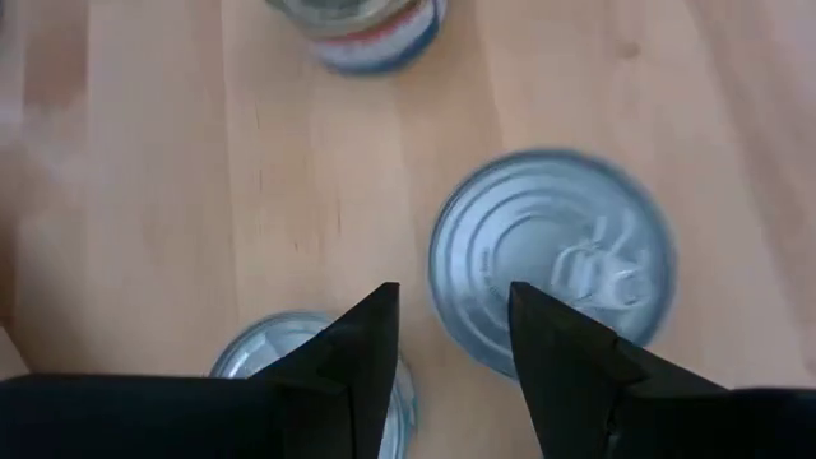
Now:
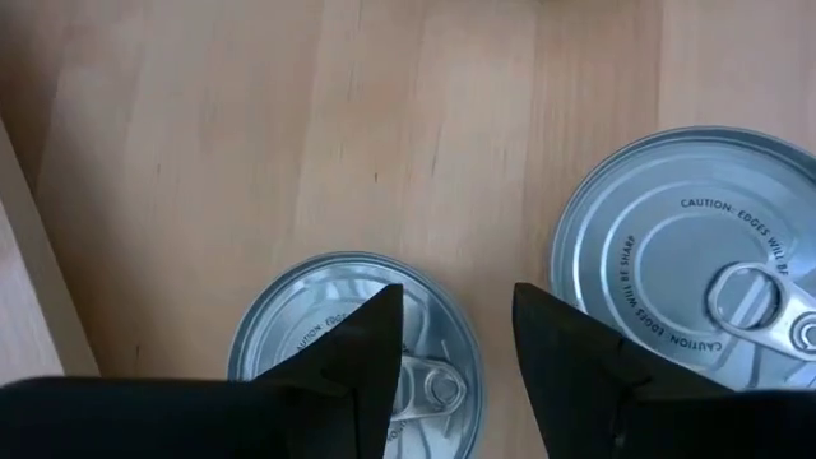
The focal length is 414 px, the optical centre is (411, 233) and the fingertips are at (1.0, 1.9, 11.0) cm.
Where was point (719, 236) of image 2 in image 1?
[548, 232]
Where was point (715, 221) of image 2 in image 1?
[543, 220]
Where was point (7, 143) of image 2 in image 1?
out of view
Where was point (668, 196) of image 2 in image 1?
[506, 209]
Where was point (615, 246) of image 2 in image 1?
[476, 259]
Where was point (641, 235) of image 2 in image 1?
[493, 244]
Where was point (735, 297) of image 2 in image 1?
[569, 276]
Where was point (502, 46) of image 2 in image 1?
[373, 118]
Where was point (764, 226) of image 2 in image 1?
[577, 216]
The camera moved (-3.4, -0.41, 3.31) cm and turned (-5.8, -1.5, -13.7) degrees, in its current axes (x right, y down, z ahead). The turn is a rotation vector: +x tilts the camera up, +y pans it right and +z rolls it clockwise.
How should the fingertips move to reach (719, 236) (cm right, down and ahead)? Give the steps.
Match in image 1: (548, 232)
Lens distortion: small
Corrected for the turn = (548, 232) rotated by (5.8, 1.5, 13.7) degrees = (562, 224)
Disparity in x = 562 - 719 = -157 px
Pixels from centre = 562 - 411 = 151 px
Depth = (focal length × move right - pixels from centre × move ahead) / disparity = (414 × (-3.4) - 151 × 3.31) / (-157) = (-1407.6 - 499.81) / (-157) = -1907.41 / (-157) = 12.1 cm
Right of the camera = (x - centre x) × depth / focal length = (719 - 411) × 12.1 / 414 = 9.0 cm
Down from the camera = (y - centre y) × depth / focal length = (236 - 233) × 12.1 / 414 = 0.1 cm
From the fingertips = (right, down, depth) - fingertips = (9.0, 0.1, 12.1) - (1.0, 1.9, 11.0) = (8.0, -1.8, 1.1) cm
If I closed now, would that point be between the fingertips? no
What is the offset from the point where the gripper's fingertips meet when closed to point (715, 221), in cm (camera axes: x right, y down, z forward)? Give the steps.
Match in image 1: (543, 220)
Lens distortion: small
Corrected for the turn = (543, 220) rotated by (5.8, 1.5, 13.7) degrees = (560, 211)
Disparity in x = 560 - 715 = -155 px
Pixels from centre = 560 - 411 = 149 px
Depth = (focal length × move right - pixels from centre × move ahead) / disparity = (414 × (-3.4) - 149 × 3.31) / (-155) = (-1407.6 - 493.19) / (-155) = -1900.79 / (-155) = 12.3 cm
Right of the camera ≈ 9.2 cm
Down from the camera ≈ -0.4 cm
From the fingertips = (right, down, depth) - fingertips = (9.2, -0.4, 12.3) - (1.0, 1.9, 11.0) = (8.2, -2.3, 1.3) cm
If I closed now, would that point be between the fingertips? no
